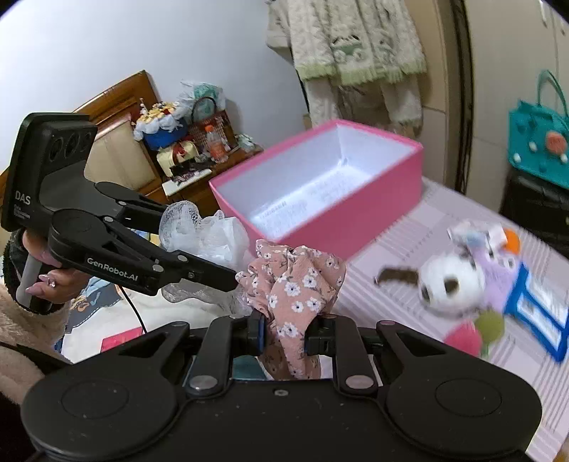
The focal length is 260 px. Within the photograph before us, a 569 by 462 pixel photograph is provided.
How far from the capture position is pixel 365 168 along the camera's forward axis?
19.22 inches

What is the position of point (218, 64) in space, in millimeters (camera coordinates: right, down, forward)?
(-323, -951, 1113)

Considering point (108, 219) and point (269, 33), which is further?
point (269, 33)

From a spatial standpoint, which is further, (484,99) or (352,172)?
(484,99)

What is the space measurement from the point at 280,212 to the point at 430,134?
1.081 meters

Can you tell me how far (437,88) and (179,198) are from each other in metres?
1.259

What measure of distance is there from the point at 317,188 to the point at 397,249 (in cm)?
21.2

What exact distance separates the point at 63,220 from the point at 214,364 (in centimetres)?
14.7

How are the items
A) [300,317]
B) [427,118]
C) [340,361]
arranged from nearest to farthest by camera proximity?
[340,361] < [300,317] < [427,118]

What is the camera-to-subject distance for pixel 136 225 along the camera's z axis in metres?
0.213

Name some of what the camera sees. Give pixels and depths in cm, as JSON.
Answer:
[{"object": "pouf", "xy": [206, 231], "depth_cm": 19.4}, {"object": "pink floral cloth", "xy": [295, 284], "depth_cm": 10.9}, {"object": "white plush dog", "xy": [448, 284], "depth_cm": 23.0}, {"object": "box", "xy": [356, 220], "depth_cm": 33.6}]

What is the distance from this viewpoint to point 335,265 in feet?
0.419

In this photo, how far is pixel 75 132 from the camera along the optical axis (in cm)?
14.3

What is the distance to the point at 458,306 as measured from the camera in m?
0.231

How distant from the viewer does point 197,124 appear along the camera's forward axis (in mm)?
1141

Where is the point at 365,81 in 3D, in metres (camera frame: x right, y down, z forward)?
(0.309, -0.606, 0.798)

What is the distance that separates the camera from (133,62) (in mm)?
903

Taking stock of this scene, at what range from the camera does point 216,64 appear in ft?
3.646
